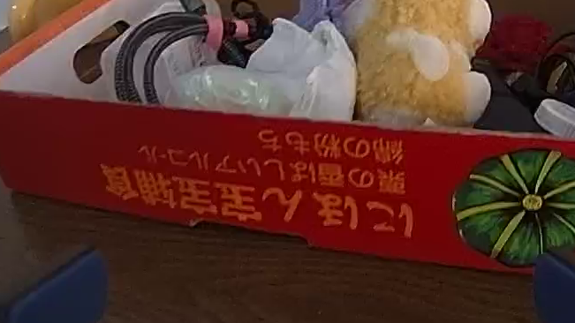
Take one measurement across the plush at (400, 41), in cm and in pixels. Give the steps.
Physical span ≈ 6.5 cm
Edges: (350, 41), (482, 41)
Span in the image = 482 - 350 = 132 px
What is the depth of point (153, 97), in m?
0.335
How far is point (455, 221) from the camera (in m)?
0.257
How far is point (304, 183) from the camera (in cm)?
27.2
